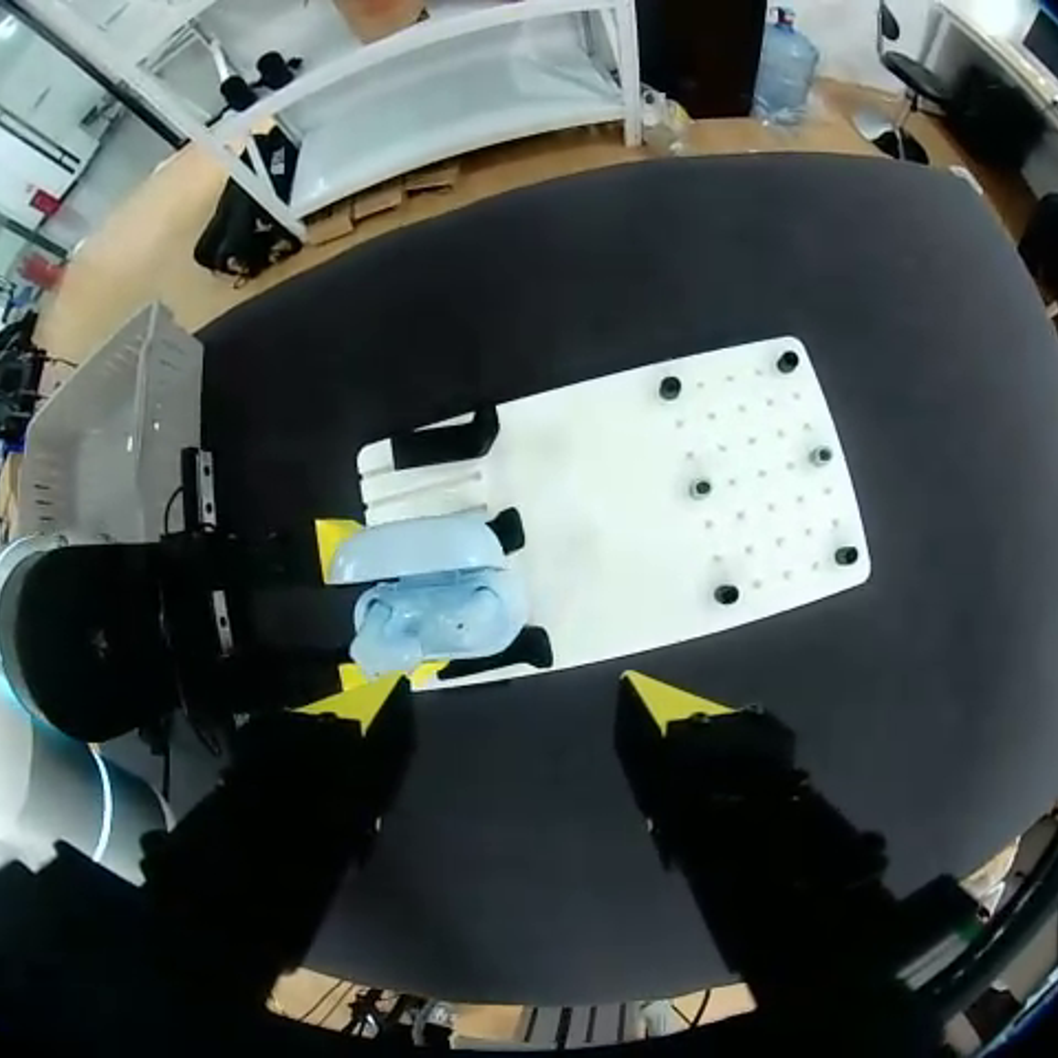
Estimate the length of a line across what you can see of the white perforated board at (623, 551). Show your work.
Actual size ~ 15.9 cm
Endpoints: (579, 383), (649, 650)
Size in the image = sqrt((649 - 579)**2 + (650 - 383)**2) = 276 px
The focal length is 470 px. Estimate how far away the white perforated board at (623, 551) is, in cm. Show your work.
Depth = focal length * actual size / size in the image = 470 * 15.9 / 276 = 27.1 cm
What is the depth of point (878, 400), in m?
0.239
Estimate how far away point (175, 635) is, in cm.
13.6
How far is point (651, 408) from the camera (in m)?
0.260
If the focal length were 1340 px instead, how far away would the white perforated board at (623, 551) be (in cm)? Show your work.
Depth = focal length * actual size / size in the image = 1340 * 15.9 / 276 = 77.2 cm
